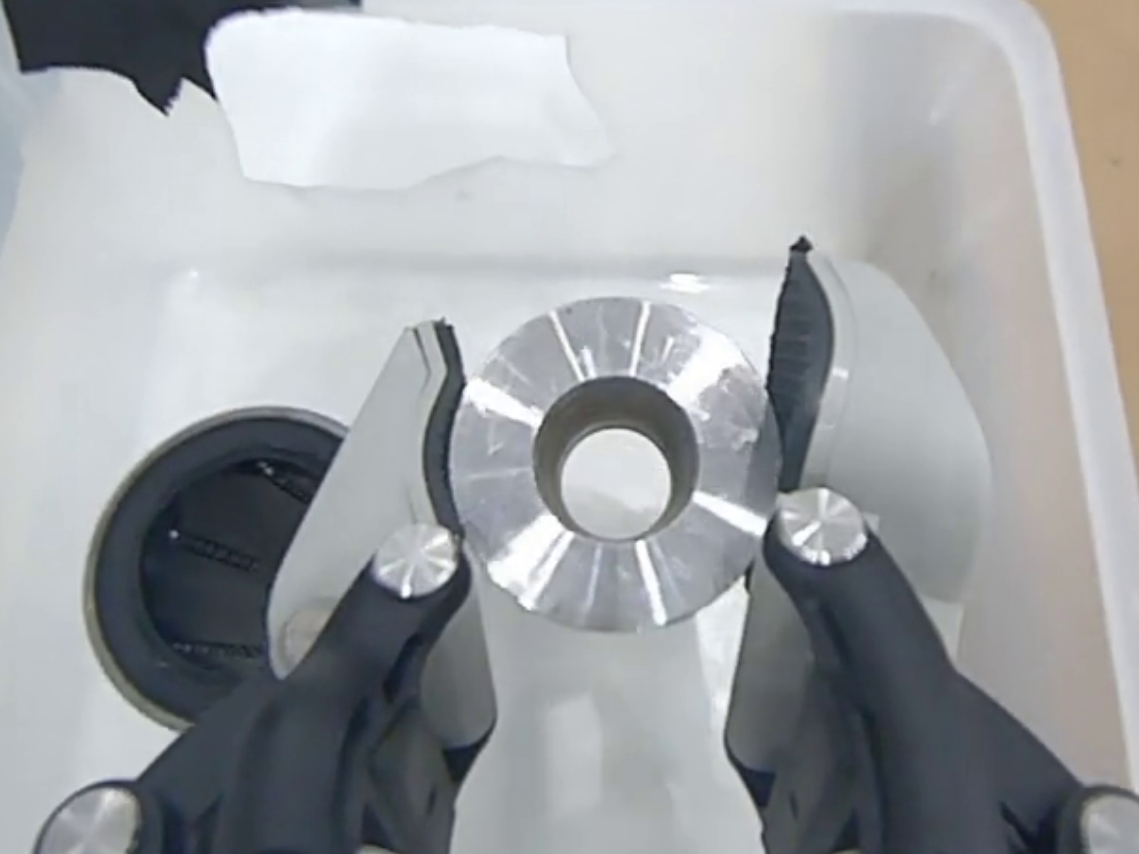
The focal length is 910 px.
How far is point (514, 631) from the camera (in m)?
0.206
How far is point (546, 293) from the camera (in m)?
0.238
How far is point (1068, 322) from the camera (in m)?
0.134
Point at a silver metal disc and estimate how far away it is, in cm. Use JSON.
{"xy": [611, 361], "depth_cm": 11.5}
